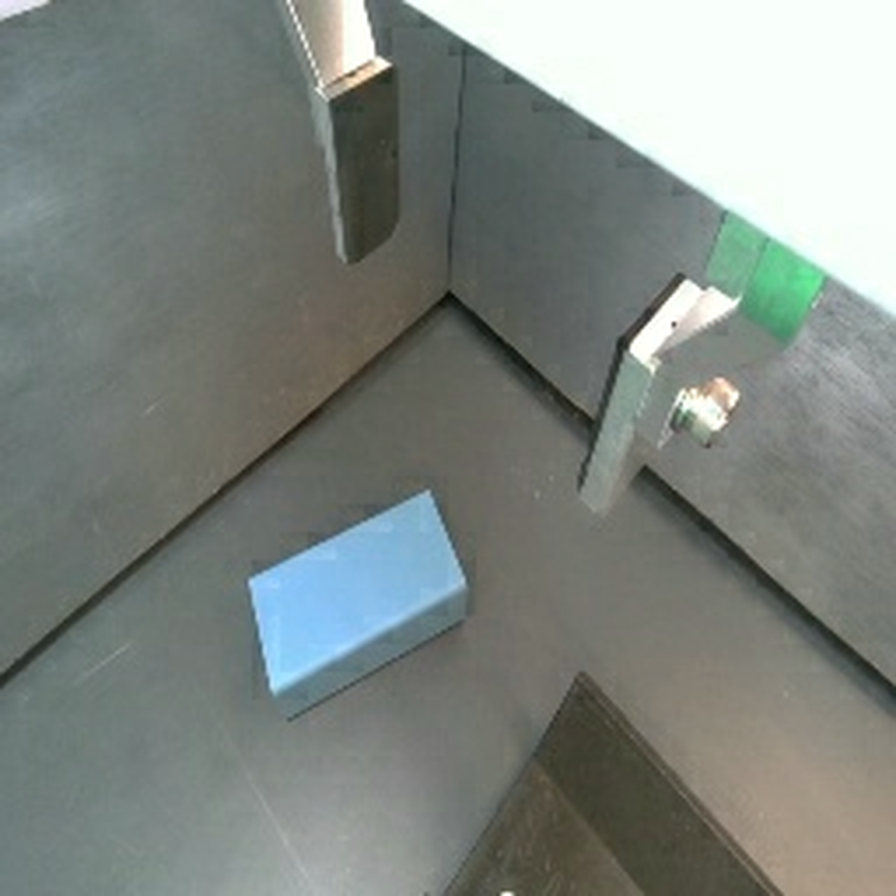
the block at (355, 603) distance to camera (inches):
10.6
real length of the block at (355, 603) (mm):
99
